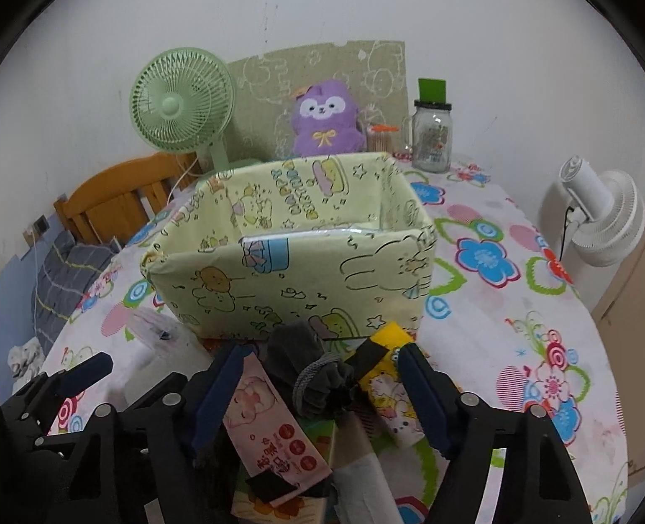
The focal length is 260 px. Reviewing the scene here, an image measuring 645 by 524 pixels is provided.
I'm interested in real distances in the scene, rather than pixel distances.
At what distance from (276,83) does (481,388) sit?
2.154 ft

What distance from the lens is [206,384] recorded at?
0.245 feet

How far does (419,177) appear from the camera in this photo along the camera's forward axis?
0.430m

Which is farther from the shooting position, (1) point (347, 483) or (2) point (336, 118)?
(2) point (336, 118)

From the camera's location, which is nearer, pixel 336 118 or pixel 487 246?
pixel 487 246

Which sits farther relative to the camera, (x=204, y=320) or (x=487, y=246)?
(x=487, y=246)

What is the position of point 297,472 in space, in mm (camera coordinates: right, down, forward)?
(-13, 107, 99)

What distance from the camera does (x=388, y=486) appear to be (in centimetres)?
10.2

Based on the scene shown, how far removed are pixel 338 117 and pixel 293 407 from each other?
0.483 meters

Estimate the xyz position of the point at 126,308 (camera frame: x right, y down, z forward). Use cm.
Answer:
(-25.3, 5.6, 25.8)

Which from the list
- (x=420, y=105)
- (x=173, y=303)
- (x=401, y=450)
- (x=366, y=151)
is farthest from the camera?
(x=366, y=151)

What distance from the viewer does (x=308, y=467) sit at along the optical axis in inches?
3.93

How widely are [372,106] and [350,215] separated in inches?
15.30

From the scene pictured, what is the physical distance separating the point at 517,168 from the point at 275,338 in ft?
2.388

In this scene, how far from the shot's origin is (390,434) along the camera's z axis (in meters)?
0.133

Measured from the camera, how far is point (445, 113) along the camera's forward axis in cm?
37.0

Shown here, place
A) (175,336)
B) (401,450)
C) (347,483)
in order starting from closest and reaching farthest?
(347,483) < (401,450) < (175,336)

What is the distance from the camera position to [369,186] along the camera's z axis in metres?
0.262

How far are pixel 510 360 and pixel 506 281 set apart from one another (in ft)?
0.314

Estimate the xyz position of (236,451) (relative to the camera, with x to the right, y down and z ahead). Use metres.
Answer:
(-0.050, 0.109, 0.114)

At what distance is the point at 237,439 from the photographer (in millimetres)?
113

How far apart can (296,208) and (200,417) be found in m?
0.242

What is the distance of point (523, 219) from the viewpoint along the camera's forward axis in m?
0.303
